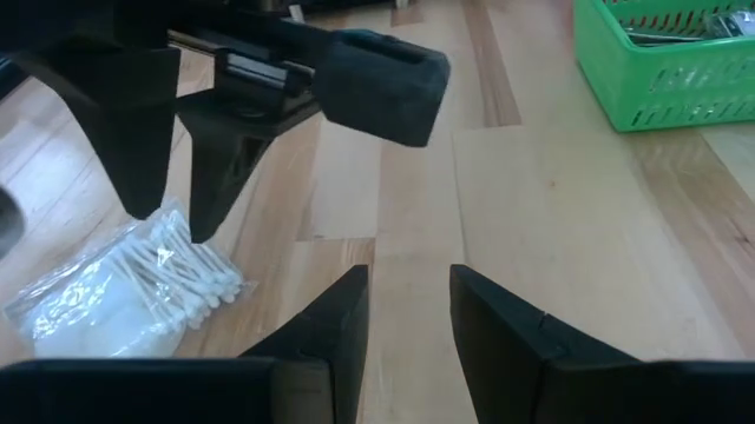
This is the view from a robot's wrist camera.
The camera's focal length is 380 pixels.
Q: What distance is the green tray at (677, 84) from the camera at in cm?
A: 18.2 centimeters.
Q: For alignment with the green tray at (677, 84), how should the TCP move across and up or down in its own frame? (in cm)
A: 13.3 centimeters right, 5.3 centimeters up.
